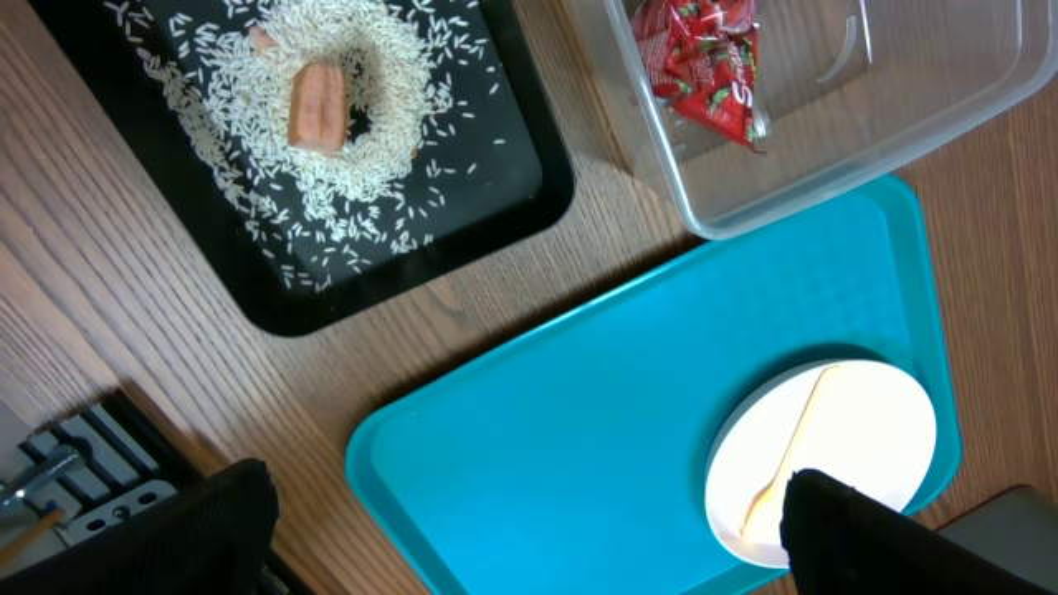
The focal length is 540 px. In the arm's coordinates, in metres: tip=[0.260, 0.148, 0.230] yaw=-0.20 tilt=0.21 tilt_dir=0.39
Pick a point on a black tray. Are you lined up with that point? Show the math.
Black tray: pixel (490, 217)
Spot straight below the gripper: (461, 223)
Offset right in the image ≈ 0.018 m
Offset up in the image ≈ 0.004 m
Image right, in the arm's axes = (cos(yaw), sin(yaw)) = (cos(-0.20), sin(-0.20)) = (0.980, -0.199)
Image up, in the arm's axes = (-sin(yaw), cos(yaw)) = (0.199, 0.980)
Move = offset right × image right + offset up × image up = 0.018 × (0.980, -0.199) + 0.004 × (0.199, 0.980) = (0.018, 0.000) m
New position = tip + move = (0.260, 0.148) + (0.018, 0.000) = (0.278, 0.148) m
Length of the move = √(0.018² + 0.000²) = 0.018 m
Lined up (within 0.02 m)? 0.018 < 0.02, so yes
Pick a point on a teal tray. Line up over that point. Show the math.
Teal tray: pixel (526, 470)
Spot straight below the gripper: (461, 223)
Offset right in the image ≈ 0.041 m
Offset up in the image ≈ -0.179 m
Image right, in the arm's axes = (cos(yaw), sin(yaw)) = (cos(-0.20), sin(-0.20)) = (0.980, -0.199)
Image up, in the arm's axes = (-sin(yaw), cos(yaw)) = (0.199, 0.980)
Move = offset right × image right + offset up × image up = 0.041 × (0.980, -0.199) + (-0.179) × (0.199, 0.980) = (0.005, -0.184) m
New position = tip + move = (0.260, 0.148) + (0.005, -0.184) = (0.265, -0.036) m
Length of the move = √(0.005² + (-0.184)²) = 0.184 m
Lined up before moving (within 0.02 m)? 0.184 ≥ 0.02, so no
